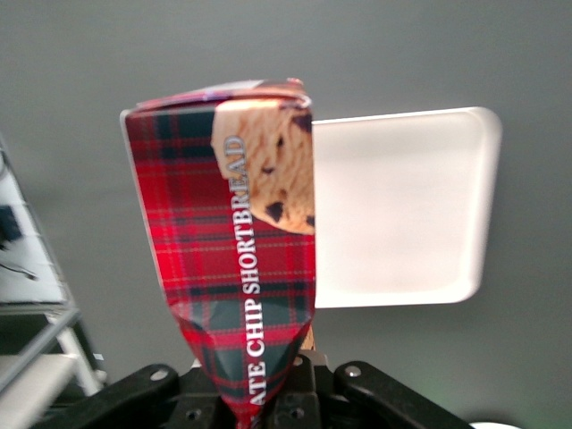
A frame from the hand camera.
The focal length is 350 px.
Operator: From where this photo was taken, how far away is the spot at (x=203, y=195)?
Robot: Approximately 0.076m.
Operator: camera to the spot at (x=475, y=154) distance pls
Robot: I'd estimate 0.399m.
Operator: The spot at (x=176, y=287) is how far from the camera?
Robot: It's 0.084m away.
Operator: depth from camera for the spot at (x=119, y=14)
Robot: The camera is 0.369m from the spot at (x=119, y=14).
